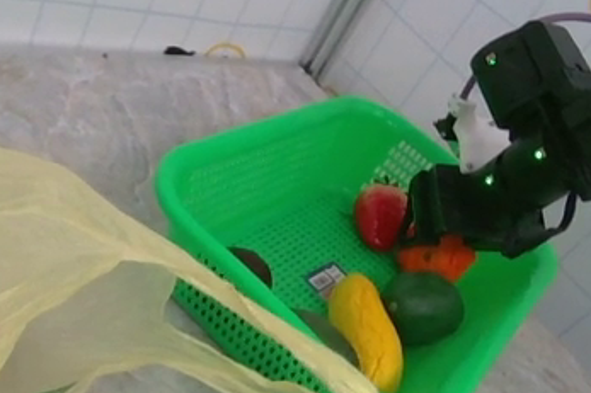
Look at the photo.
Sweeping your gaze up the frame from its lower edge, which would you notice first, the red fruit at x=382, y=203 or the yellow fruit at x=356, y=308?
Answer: the yellow fruit
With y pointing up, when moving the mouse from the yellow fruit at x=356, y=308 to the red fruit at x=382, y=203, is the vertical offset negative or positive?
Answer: positive
